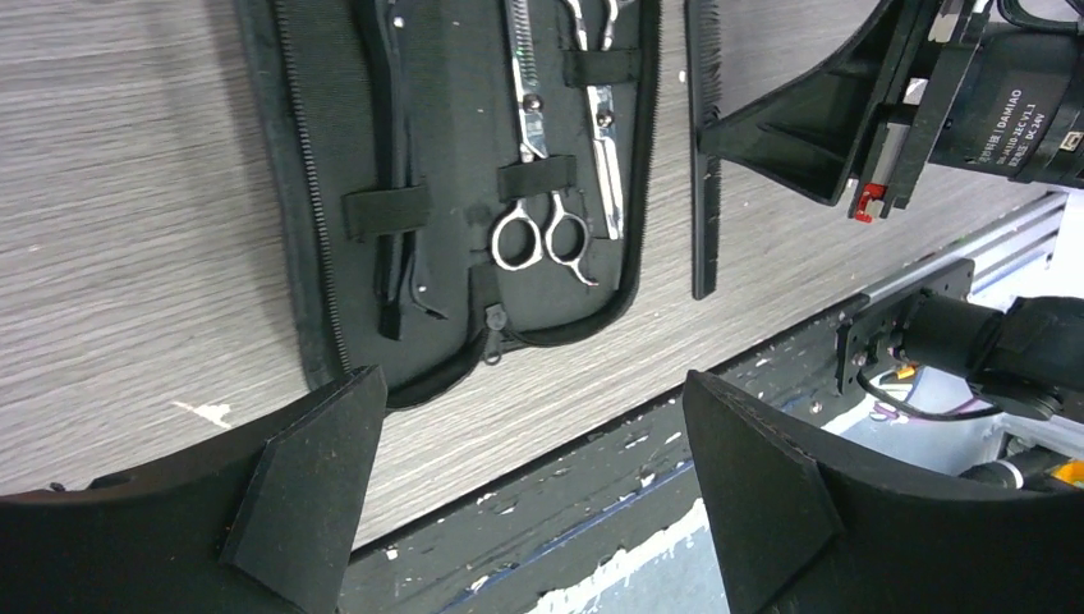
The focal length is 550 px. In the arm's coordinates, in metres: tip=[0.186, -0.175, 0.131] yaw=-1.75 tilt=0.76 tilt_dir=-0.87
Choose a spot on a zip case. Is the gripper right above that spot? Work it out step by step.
Zip case: pixel (456, 111)
Spot straight below the gripper: (424, 301)
Offset right in the picture: about 0.030 m
Offset up in the picture: about 0.071 m
Picture right, in the arm's axes = (cos(yaw), sin(yaw)) = (cos(-1.75), sin(-1.75)) = (-0.178, -0.984)
Picture up, in the arm's axes = (-sin(yaw), cos(yaw)) = (0.984, -0.178)
Move = offset right * picture right + offset up * picture up = 0.030 * (-0.178, -0.984) + 0.071 * (0.984, -0.178) = (0.065, -0.042) m
Target = tip + move = (0.186, -0.175) + (0.065, -0.042) = (0.251, -0.217) m
Distance to move = sqrt(0.065^2 + (-0.042)^2) = 0.077 m
Lined up (within 0.02 m)? 0.077 >= 0.02, so no
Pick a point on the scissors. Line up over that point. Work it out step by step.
Scissors: pixel (524, 69)
Spot straight below the gripper: (424, 301)
Offset right in the picture: about 0.062 m
Offset up in the picture: about 0.089 m
Picture right, in the arm's axes = (cos(yaw), sin(yaw)) = (cos(-1.75), sin(-1.75)) = (-0.178, -0.984)
Picture up, in the arm's axes = (-sin(yaw), cos(yaw)) = (0.984, -0.178)
Move = offset right * picture right + offset up * picture up = 0.062 * (-0.178, -0.984) + 0.089 * (0.984, -0.178) = (0.077, -0.077) m
Target = tip + move = (0.186, -0.175) + (0.077, -0.077) = (0.263, -0.252) m
Distance to move = sqrt(0.077^2 + (-0.077)^2) = 0.109 m
Already lined up (within 0.02 m)? 0.109 >= 0.02, so no
